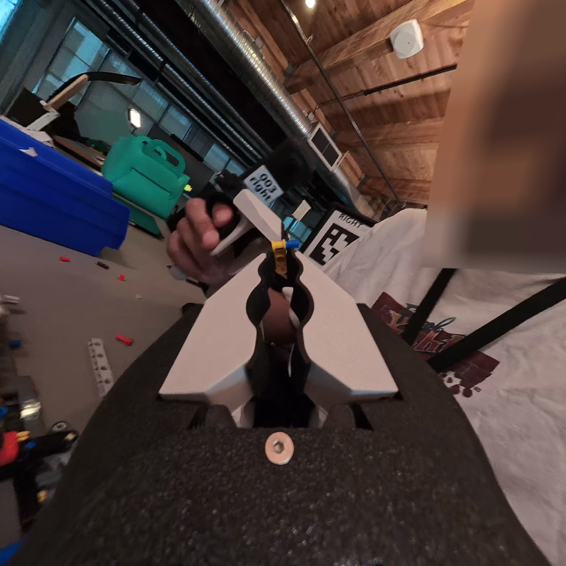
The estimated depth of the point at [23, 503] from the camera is 0.112m.
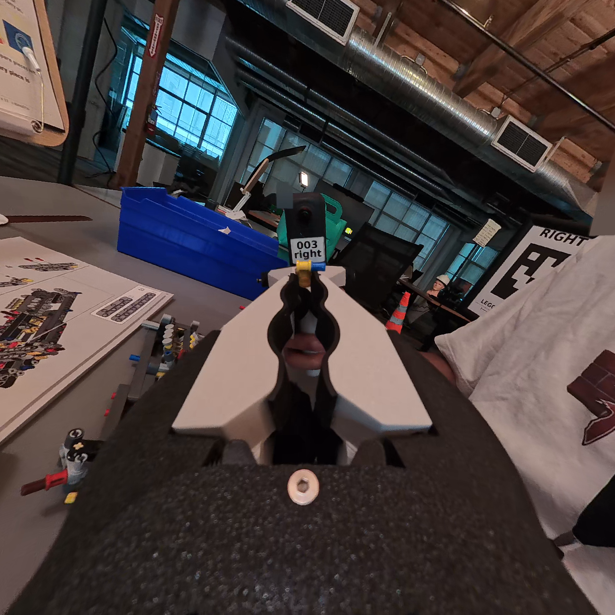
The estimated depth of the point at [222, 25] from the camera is 4.193m.
